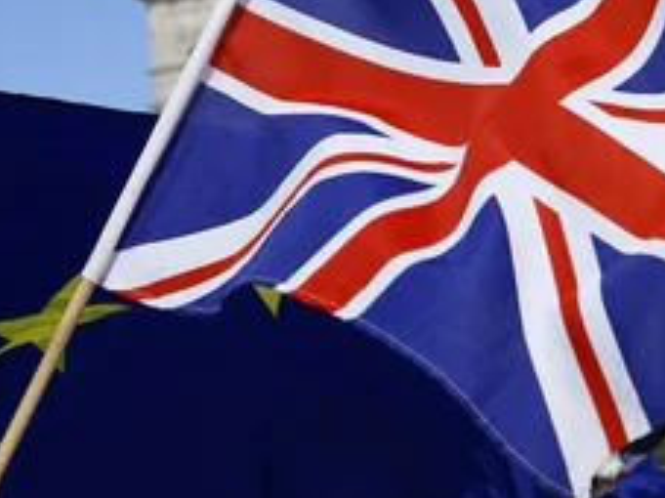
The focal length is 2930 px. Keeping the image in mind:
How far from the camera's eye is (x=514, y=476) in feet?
17.4

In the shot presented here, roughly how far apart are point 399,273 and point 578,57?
532 millimetres

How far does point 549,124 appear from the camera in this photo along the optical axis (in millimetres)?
4563

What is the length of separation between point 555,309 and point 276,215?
45 centimetres

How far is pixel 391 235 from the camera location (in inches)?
172

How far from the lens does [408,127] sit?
4.49m

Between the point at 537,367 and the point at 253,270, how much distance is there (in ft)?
1.51

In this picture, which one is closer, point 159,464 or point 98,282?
point 98,282

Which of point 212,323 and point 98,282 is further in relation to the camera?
point 212,323

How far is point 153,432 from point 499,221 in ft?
2.52

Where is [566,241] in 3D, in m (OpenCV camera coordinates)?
(0.36, -0.01, 4.51)

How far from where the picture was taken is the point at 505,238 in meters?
4.47

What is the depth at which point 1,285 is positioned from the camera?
470cm

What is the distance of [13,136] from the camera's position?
4696 mm

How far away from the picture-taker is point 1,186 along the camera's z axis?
469 cm

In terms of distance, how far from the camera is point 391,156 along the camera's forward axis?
4.46 meters

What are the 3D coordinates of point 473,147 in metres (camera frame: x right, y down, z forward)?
(0.22, -0.16, 4.52)

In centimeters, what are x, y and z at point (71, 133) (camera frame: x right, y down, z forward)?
(-42, -19, 479)

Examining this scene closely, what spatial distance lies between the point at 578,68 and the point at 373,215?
47 centimetres

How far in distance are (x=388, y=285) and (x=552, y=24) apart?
59cm
